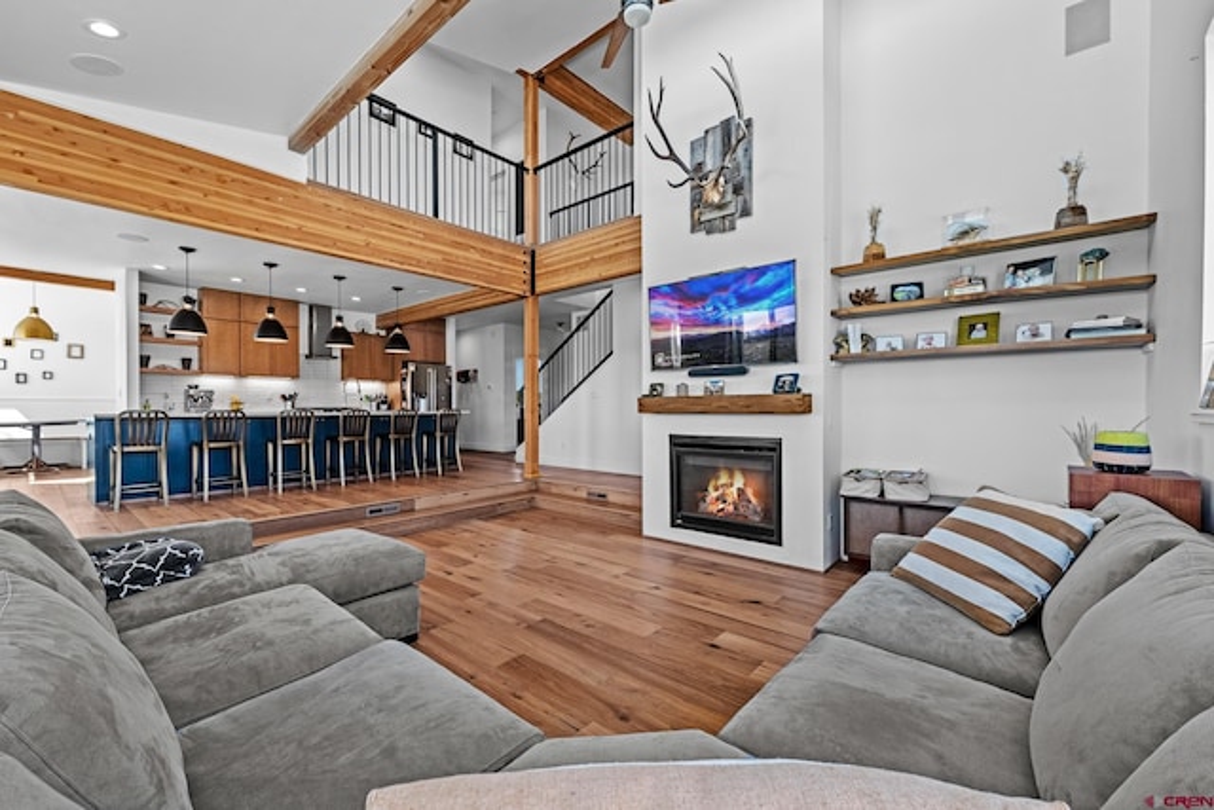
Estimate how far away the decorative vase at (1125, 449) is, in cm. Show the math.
Edge pixels: (1092, 451), (1151, 451)
Actual size ≈ 27.8 cm
Size in pixels = 1151 − 1092 = 59 px
Focal length ≈ 530 px
Distance = focal length × actual size ÷ size in pixels = 530 × 27.8 ÷ 59 = 249.7 cm
